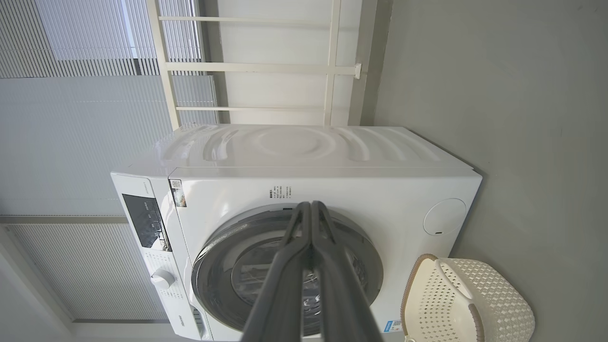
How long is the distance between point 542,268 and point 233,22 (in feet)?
4.084

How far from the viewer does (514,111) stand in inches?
17.36

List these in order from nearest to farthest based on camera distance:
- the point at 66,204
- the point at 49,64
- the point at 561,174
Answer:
the point at 561,174, the point at 49,64, the point at 66,204

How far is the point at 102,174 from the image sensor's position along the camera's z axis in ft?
4.128

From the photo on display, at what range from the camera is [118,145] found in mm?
1202

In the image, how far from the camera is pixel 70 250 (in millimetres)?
1485

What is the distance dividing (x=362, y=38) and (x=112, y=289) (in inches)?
91.75

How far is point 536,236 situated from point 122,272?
2.166 meters

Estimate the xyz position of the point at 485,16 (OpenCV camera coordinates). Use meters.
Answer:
(0.400, -0.337, 0.492)

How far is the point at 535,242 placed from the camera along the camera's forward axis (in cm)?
40.4

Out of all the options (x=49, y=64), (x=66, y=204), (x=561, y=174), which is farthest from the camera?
(x=66, y=204)

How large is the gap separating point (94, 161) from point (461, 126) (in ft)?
5.476

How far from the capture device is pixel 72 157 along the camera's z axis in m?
1.210

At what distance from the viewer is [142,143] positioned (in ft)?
3.967

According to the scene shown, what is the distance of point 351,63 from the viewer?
1.134 meters

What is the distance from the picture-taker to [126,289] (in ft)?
5.486

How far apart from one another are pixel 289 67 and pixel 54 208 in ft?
5.335

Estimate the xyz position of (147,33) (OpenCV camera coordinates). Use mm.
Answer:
(-699, -611, 1018)

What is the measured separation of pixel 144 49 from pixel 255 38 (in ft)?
1.711

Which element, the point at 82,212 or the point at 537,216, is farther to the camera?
the point at 82,212

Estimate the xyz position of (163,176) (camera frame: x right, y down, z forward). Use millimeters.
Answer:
(-255, 14, 420)
